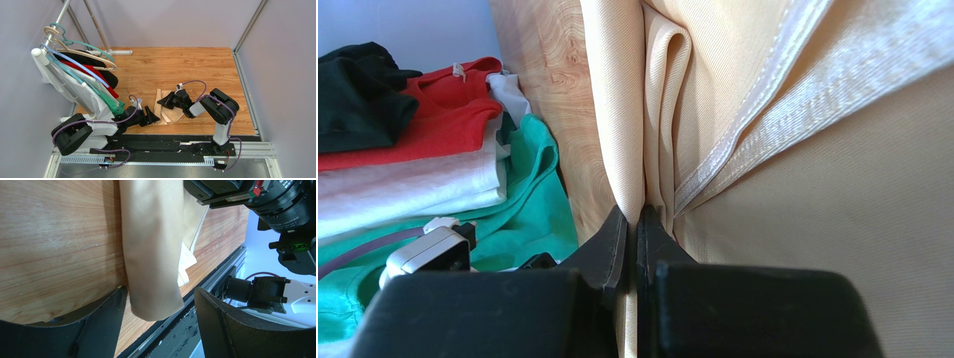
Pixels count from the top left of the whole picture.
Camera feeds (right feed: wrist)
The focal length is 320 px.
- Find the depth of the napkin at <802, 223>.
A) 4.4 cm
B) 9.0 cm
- B
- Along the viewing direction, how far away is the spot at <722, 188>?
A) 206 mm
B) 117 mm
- B
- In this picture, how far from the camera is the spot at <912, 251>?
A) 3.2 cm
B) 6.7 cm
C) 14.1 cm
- B
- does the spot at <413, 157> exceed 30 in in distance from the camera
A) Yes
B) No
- B
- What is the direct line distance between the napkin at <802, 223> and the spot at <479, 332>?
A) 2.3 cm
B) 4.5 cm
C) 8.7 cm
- C
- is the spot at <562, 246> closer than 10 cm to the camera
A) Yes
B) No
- B
